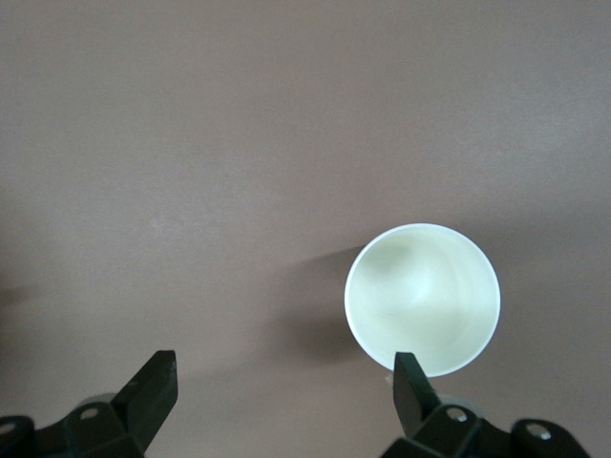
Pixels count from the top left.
- What distance is the cup @ [423, 293] from the camera at?
- 25.9 cm
- so is the cup @ [423, 293] left of the tool tip or what
(Y/N)
- N
- How far vertically does the cup @ [423, 293] sit from the gripper's forward line, in the gripper's own frame?
- 1.1 cm up
